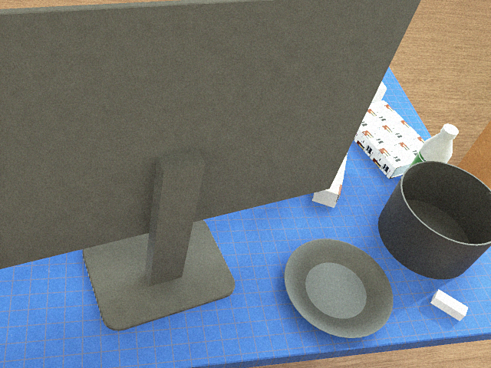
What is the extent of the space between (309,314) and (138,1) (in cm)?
227.7

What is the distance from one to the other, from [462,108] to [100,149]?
2.417 metres

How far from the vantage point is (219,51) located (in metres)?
0.563

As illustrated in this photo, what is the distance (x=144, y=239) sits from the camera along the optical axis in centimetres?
88.3

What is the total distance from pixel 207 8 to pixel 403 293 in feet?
2.106

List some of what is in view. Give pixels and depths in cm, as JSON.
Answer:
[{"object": "pot", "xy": [442, 211], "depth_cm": 108.6}, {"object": "plate", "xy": [338, 288], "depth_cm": 90.3}]

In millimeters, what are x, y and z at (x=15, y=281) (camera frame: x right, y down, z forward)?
(-353, 150, 797)

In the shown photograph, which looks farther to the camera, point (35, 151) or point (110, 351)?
point (110, 351)

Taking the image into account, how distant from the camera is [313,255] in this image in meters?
0.932

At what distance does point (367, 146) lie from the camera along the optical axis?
1159 mm

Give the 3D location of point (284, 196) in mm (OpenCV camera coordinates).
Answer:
(64, 21, 852)

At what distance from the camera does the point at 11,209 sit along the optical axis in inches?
23.84

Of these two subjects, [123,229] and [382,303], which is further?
[382,303]

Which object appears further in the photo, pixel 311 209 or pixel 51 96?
pixel 311 209

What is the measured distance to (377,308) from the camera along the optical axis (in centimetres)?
88.2

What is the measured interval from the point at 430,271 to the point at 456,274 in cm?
5.6

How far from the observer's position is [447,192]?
3.468 ft

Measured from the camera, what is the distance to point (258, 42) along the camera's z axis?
57.7 centimetres
